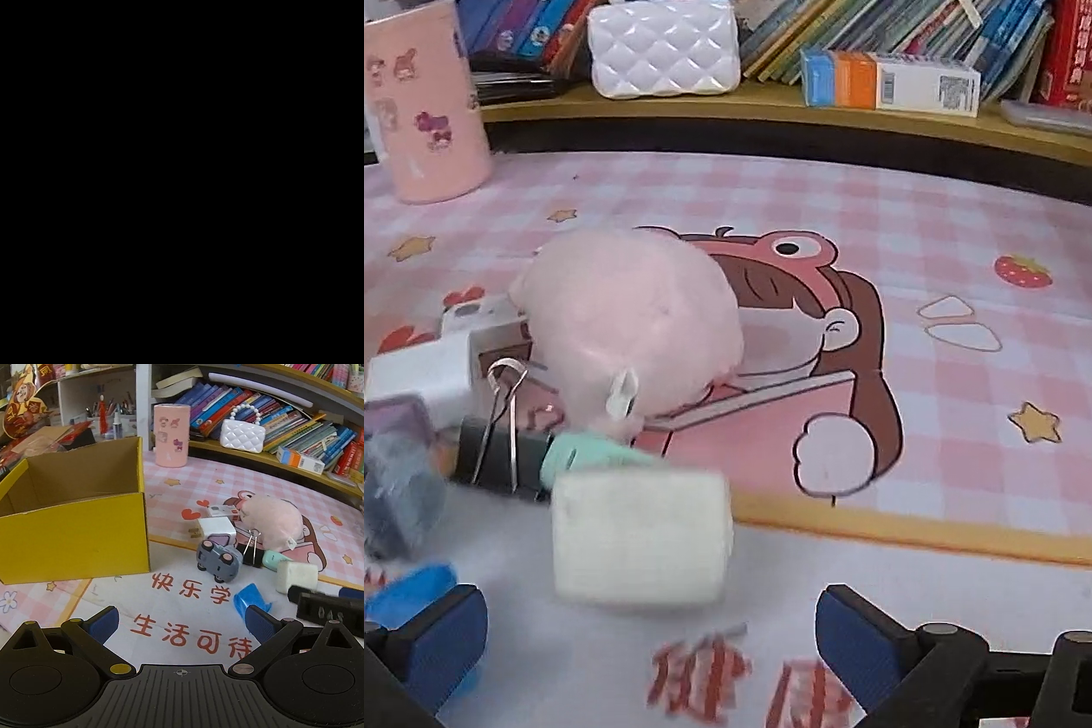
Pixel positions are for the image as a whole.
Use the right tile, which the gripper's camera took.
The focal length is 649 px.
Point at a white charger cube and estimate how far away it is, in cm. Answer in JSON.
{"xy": [424, 376], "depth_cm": 26.4}
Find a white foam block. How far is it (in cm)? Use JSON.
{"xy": [640, 538], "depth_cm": 18.7}
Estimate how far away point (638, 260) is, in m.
0.23
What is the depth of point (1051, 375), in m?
0.27
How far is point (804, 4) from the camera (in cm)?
44.6
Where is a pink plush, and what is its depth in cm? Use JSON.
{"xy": [640, 321], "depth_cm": 22.0}
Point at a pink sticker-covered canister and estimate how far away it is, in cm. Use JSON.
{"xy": [424, 103], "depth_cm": 42.3}
